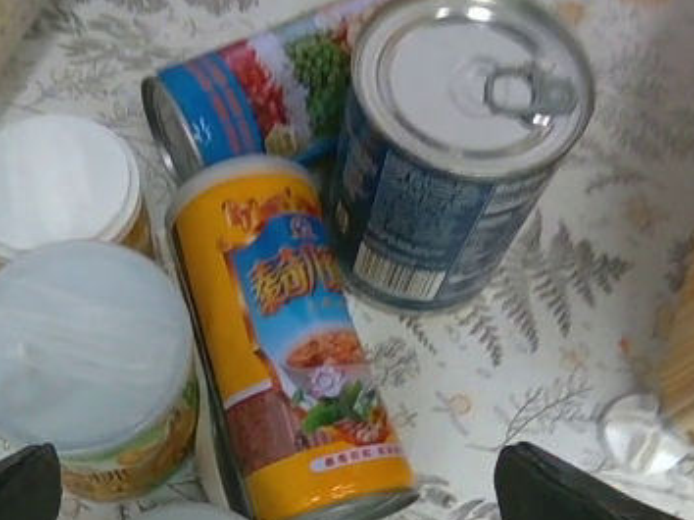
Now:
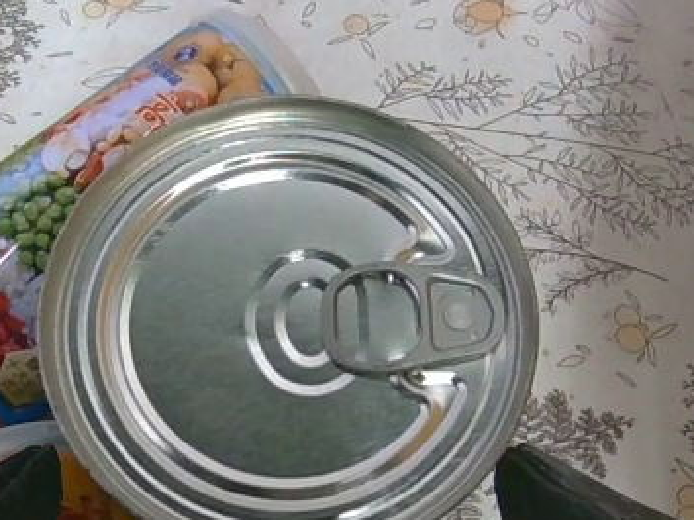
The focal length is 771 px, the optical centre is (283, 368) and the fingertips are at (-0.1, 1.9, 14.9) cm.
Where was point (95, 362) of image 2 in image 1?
[375, 83]
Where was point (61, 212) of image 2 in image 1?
[321, 50]
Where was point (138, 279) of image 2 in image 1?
[399, 54]
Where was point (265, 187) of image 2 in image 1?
[464, 28]
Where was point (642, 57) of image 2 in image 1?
[669, 56]
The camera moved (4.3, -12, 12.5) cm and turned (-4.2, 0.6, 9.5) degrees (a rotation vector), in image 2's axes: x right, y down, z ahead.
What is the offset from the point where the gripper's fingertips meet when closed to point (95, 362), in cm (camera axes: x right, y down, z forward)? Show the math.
In image 1: (375, 83)
Lens distortion: small
Without the rotation = (375, 83) rotated by (4.2, -0.6, -9.5) degrees = (315, 6)
Shift in y = 6 - 362 = -356 px
Pixels from centre = 6 - 368 = -362 px
Depth = (focal length × move down - pixels from centre × move ahead) / shift = (771 × (-12) - (-362) × 12.5) / (-356) = (-9252 - (-4525)) / (-356) = -4727 / (-356) = 13.3 cm
Right of the camera = (x - centre x) × depth / focal length = (95 - 283) × 13.3 / 771 = -3.2 cm
Down from the camera = (y - centre y) × depth / focal length = (362 - 368) × 13.3 / 771 = -0.1 cm
Offset = (right, down, depth) - fingertips = (-3.2, -0.1, 13.3) - (-0.1, 1.9, 14.9) = (-3.1, -2.0, -1.6) cm
Between the fingers? no
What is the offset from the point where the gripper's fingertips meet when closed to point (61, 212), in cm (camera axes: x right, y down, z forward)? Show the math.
In image 1: (321, 50)
Lens distortion: small
Without the rotation = (321, 50) rotated by (4.2, -0.6, -9.5) degrees = (255, -19)
Shift in y = -19 - 212 = -231 px
Pixels from centre = -19 - 368 = -387 px
Depth = (focal length × move down - pixels from centre × move ahead) / shift = (771 × (-12) - (-387) × 12.5) / (-231) = (-9252 - (-4837.5)) / (-231) = -4414.5 / (-231) = 19.1 cm
Right of the camera = (x - centre x) × depth / focal length = (61 - 283) × 19.1 / 771 = -5.5 cm
Down from the camera = (y - centre y) × depth / focal length = (212 - 368) × 19.1 / 771 = -3.9 cm
Offset = (right, down, depth) - fingertips = (-5.5, -3.9, 19.1) - (-0.1, 1.9, 14.9) = (-5.4, -5.8, 4.2) cm
Between the fingers? no
